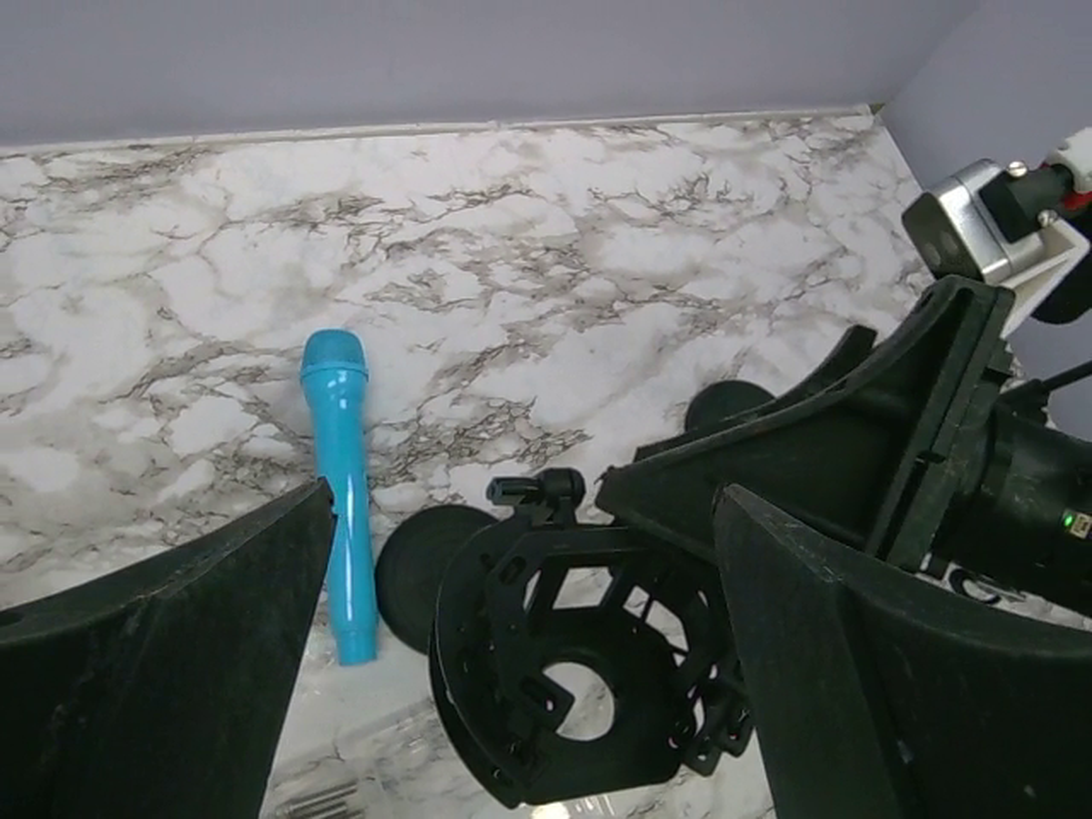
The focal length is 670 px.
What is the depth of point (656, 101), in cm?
72.4
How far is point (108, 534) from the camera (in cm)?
43.5
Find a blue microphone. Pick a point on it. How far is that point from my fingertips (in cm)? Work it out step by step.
Where the fingertips would meet: at (521, 502), depth ≈ 14.9 cm
Blue microphone: at (331, 374), depth ≈ 47.2 cm
Ahead = object depth - fingertip depth = 47.2 - 14.9 = 32.3 cm
Right of the fingertips ≈ -14.8 cm
Down from the fingertips ≈ -4.9 cm
Distance = √(ahead² + right² + down²) = √(32.3² + (-14.8)² + (-4.9)²) = 35.9 cm
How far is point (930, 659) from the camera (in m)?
0.065
